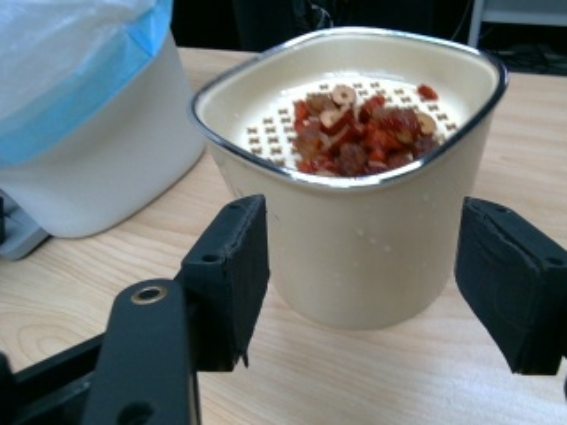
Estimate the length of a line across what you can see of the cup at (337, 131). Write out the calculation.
True span ≈ 18.5 cm
Edge pixels: (288, 304), (368, 28)
Span in the image = sqrt((368 - 288)^2 + (304 - 28)^2) = 287 px
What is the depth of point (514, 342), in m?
0.078
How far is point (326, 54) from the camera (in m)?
0.256
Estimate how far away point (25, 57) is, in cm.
21.5
